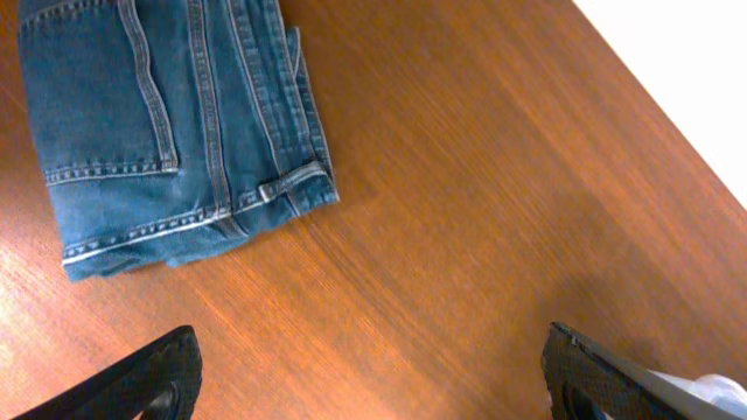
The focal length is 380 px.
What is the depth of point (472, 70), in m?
0.419
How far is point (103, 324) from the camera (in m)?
0.326
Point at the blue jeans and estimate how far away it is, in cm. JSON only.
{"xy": [177, 132], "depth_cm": 29.6}
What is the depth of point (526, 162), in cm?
42.1
